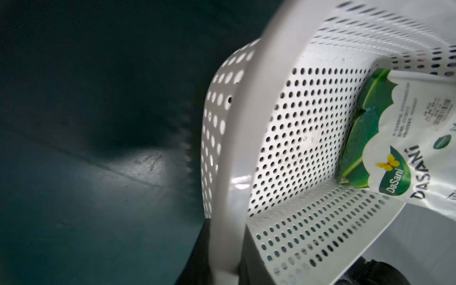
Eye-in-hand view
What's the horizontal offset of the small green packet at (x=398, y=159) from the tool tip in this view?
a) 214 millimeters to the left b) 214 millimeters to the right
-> b) 214 millimeters to the right
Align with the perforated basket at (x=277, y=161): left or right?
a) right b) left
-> a) right
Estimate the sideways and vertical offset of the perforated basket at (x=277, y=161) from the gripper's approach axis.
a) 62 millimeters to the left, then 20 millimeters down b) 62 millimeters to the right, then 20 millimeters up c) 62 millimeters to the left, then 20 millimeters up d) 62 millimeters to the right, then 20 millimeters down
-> d) 62 millimeters to the right, then 20 millimeters down
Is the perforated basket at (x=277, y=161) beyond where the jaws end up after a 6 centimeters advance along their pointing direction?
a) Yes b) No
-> a) Yes
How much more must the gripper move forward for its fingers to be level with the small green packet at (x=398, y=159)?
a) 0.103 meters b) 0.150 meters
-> a) 0.103 meters
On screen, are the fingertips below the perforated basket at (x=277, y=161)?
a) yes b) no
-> a) yes
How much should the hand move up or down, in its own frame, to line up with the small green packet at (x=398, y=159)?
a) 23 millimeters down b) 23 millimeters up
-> a) 23 millimeters down
